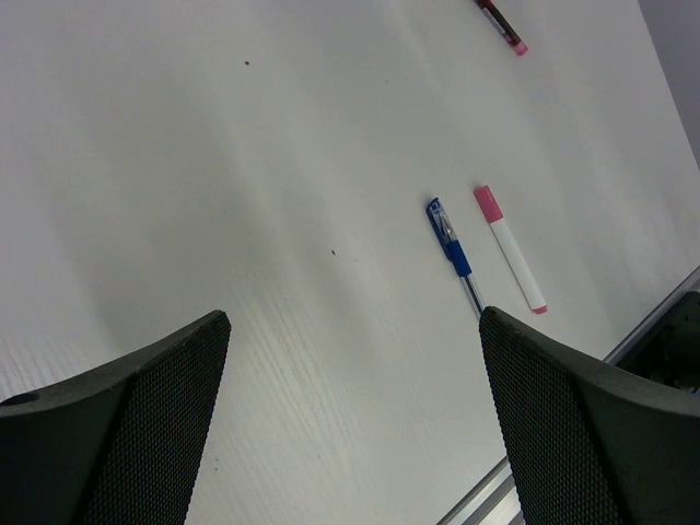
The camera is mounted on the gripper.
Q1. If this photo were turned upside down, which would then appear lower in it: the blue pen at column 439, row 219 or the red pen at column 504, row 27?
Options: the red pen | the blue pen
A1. the red pen

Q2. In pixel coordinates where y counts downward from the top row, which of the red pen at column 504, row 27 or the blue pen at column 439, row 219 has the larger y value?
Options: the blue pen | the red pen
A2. the blue pen

